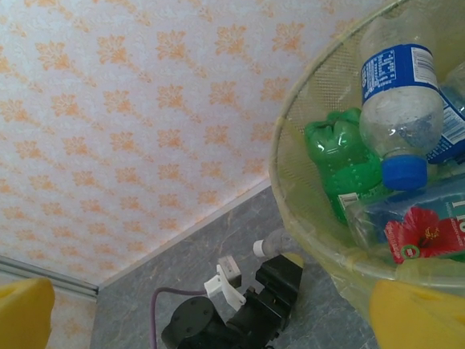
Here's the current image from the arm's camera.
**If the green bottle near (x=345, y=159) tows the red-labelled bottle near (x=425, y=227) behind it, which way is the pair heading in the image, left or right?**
left

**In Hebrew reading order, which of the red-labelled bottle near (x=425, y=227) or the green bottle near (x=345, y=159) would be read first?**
the red-labelled bottle

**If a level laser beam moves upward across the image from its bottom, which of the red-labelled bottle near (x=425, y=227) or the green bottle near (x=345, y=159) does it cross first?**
the red-labelled bottle

